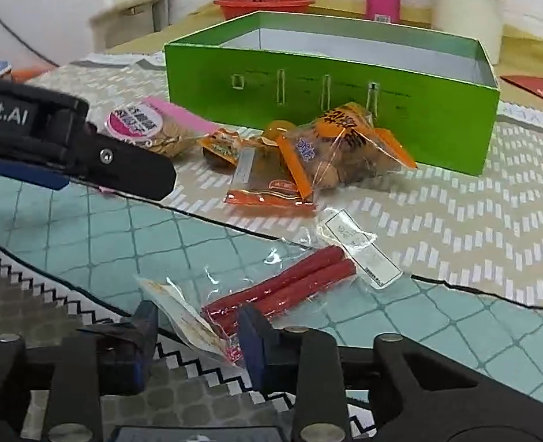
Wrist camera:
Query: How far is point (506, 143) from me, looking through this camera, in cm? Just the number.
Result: 35.7
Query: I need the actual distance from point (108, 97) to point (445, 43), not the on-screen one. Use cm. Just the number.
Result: 38.8
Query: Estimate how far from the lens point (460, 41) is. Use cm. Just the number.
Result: 42.8
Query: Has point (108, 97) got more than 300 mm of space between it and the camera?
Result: yes
